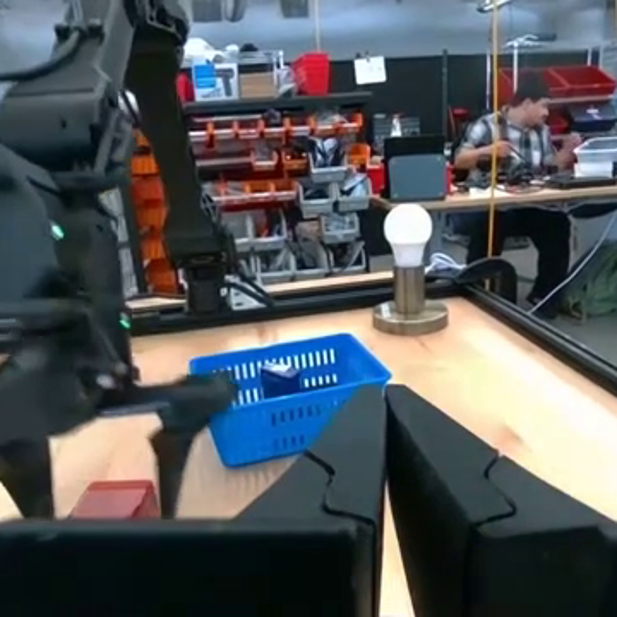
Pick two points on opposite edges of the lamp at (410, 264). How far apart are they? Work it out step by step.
Real size ≈ 16.0 cm
Edges: (410, 204), (410, 335)
Size in the image = 335 - 204 = 131 px
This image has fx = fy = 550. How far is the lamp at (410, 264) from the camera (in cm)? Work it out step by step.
Distance = focal length · real size / size in the image = 550 · 16.0 / 131 = 67.2 cm
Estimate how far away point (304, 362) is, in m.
0.529
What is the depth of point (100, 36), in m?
0.384
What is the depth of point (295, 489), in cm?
6.4
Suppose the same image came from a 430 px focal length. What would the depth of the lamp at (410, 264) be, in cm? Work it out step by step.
Distance = focal length · real size / size in the image = 430 · 16.0 / 131 = 52.5 cm
